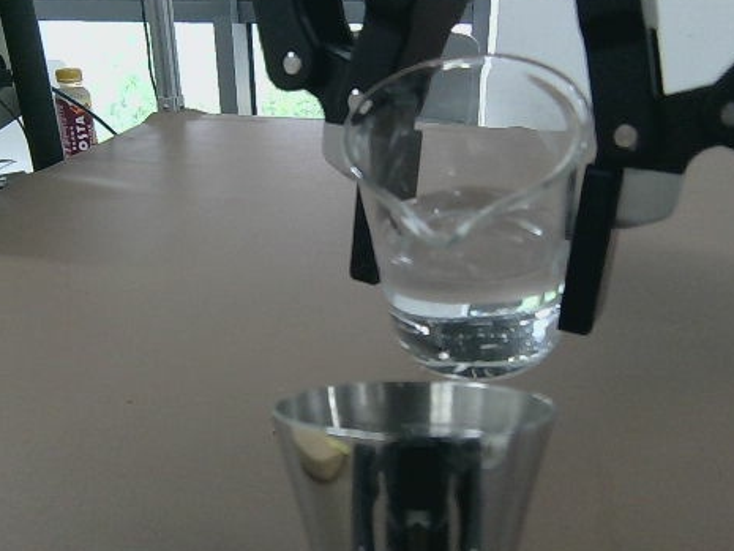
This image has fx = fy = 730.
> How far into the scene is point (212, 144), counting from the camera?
About 99.6 centimeters from the camera.
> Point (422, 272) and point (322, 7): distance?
Roughly 7.1 centimeters.
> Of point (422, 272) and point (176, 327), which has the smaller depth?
Point (422, 272).
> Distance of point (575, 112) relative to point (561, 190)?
Around 1.6 centimeters.
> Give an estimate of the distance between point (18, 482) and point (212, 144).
They're about 68.4 centimeters apart.
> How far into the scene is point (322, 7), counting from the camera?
I'd say 17.7 centimeters.
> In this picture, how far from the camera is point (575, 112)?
Roughly 14.9 centimeters.
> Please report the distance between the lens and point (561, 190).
About 15.3 centimeters from the camera.
